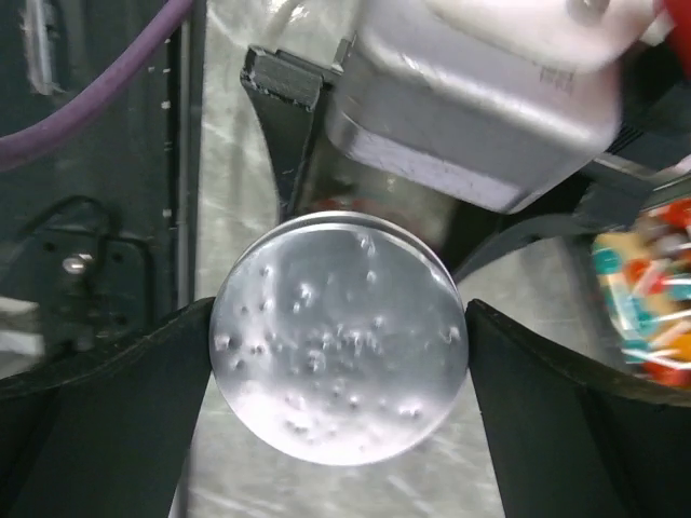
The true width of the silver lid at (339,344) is 8.0 centimeters.
